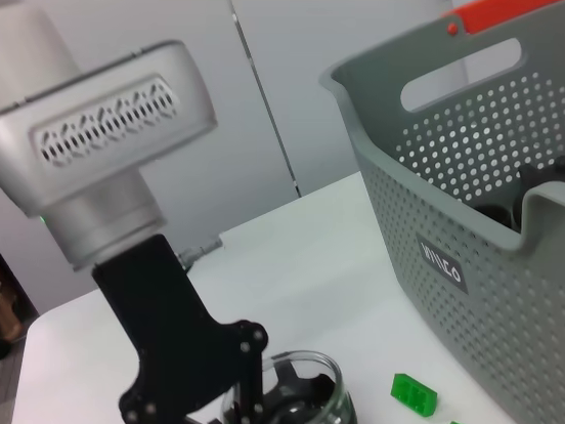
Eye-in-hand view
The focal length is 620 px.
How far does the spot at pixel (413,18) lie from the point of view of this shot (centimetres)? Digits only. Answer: 78.1
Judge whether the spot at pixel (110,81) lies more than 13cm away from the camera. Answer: yes
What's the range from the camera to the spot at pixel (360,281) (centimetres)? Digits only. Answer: 55.5
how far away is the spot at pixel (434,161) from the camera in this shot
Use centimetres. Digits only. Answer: 54.2
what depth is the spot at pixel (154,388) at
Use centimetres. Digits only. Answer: 32.7
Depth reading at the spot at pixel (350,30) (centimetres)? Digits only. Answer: 77.3
